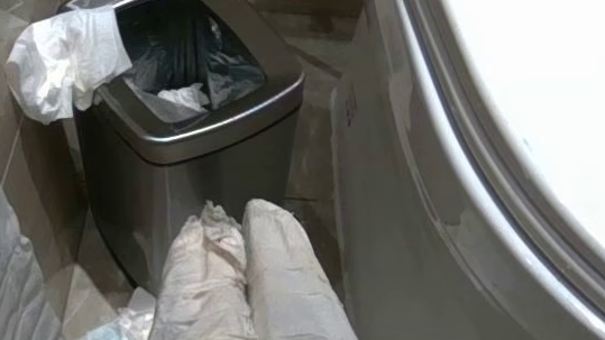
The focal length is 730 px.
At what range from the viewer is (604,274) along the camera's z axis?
383 mm

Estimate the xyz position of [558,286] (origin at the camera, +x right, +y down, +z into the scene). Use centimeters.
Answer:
(13.1, 6.2, 40.1)

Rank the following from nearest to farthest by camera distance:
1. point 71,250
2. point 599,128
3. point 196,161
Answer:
point 599,128, point 196,161, point 71,250

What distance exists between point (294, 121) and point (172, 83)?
0.651 feet

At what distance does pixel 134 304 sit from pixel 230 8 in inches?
13.03

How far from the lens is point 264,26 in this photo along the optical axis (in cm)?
71.0

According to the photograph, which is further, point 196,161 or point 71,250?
point 71,250

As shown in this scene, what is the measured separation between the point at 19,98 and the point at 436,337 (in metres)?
0.40

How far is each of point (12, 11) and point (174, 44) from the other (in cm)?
24.1

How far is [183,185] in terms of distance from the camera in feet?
2.14

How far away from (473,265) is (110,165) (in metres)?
0.36

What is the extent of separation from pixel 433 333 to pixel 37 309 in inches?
14.52

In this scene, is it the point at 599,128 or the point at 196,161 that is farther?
the point at 196,161

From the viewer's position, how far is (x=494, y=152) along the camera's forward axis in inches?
17.27

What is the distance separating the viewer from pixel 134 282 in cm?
81.0

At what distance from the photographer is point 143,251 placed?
0.75 metres

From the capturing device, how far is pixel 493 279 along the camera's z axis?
440 millimetres

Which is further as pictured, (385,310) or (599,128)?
(385,310)

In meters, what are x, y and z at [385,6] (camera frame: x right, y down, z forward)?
(0.057, -0.117, 0.570)

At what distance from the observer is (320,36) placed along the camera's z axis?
117.4cm

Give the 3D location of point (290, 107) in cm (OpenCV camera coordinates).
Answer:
(-1.4, -5.4, 66.8)

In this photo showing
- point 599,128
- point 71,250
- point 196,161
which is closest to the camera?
point 599,128

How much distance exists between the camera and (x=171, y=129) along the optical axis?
617mm
